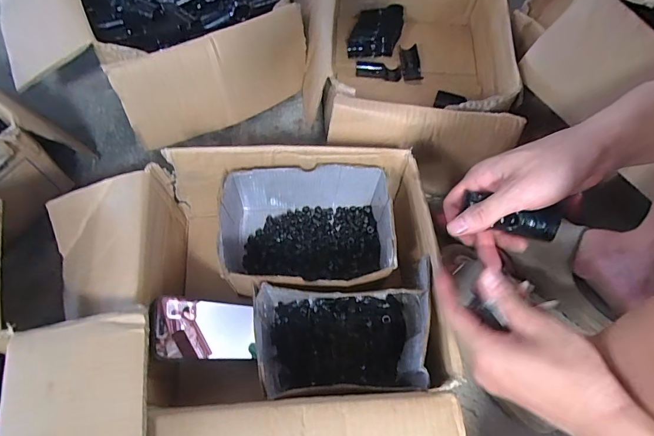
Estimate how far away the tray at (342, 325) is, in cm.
45.5
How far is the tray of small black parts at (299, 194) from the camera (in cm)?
50.6
